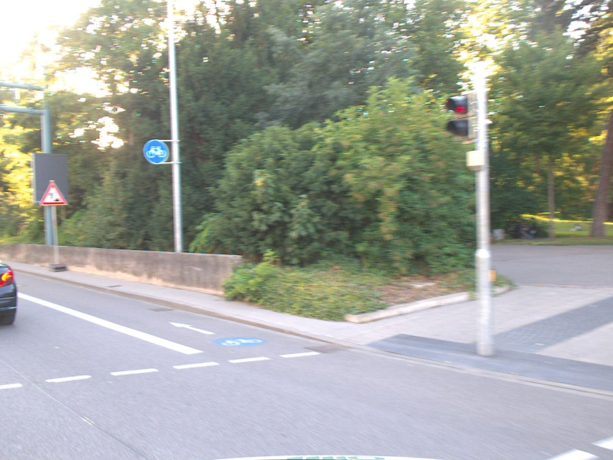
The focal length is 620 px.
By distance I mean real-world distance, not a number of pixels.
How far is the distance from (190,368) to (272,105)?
1257 cm

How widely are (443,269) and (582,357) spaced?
221 inches

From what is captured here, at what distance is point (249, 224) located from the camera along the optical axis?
13.5 metres

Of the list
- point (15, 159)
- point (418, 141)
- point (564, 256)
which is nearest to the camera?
point (418, 141)

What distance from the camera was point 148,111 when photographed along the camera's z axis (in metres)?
18.8

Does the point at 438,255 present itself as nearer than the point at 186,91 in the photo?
Yes

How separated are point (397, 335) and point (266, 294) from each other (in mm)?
3286

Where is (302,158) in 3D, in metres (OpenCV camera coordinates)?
(-0.10, -1.61, 14.63)

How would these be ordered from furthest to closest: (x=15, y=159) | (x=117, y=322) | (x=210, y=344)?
1. (x=15, y=159)
2. (x=117, y=322)
3. (x=210, y=344)

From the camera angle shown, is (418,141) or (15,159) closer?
(418,141)

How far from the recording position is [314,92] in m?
17.4

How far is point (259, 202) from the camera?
41.7 ft

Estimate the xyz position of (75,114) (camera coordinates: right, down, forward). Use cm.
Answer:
(-932, -442, 2486)

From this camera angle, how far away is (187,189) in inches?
687

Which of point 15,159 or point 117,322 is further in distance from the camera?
point 15,159

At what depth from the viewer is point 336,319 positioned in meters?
10.2

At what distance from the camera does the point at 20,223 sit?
3361 centimetres

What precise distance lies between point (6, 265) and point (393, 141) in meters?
7.84

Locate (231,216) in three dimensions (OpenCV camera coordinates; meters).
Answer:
(-1.72, -0.30, 14.31)

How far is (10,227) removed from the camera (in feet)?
122

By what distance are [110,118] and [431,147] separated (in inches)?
584

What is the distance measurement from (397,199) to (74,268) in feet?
43.2

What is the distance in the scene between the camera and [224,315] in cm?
1121
